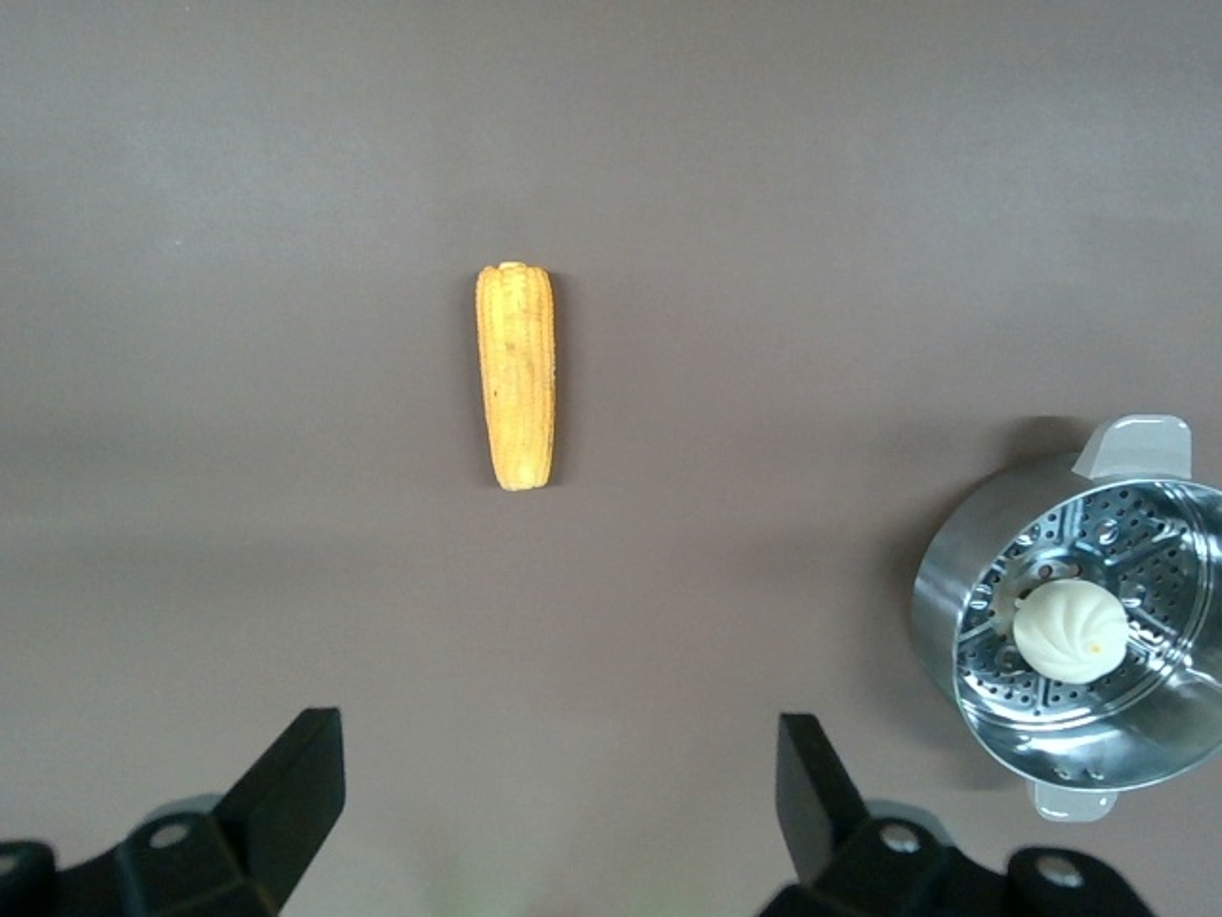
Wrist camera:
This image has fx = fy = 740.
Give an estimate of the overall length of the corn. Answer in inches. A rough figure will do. 6
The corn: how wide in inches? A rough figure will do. 2
